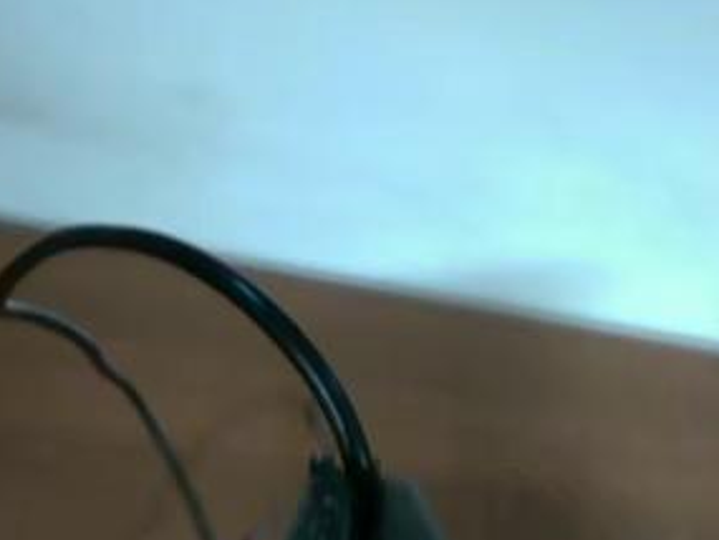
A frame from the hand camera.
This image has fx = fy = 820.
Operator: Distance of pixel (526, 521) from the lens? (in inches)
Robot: 23.5in.
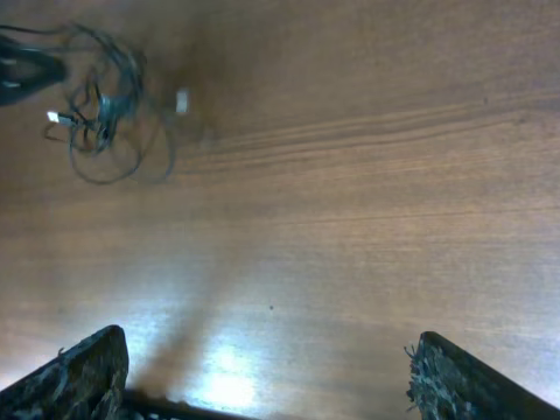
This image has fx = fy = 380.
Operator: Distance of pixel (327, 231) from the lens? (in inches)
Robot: 16.0in.
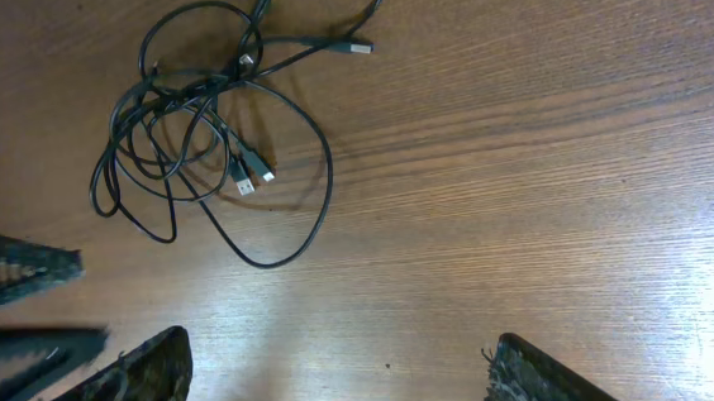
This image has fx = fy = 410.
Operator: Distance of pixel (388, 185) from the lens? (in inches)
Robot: 12.1in.
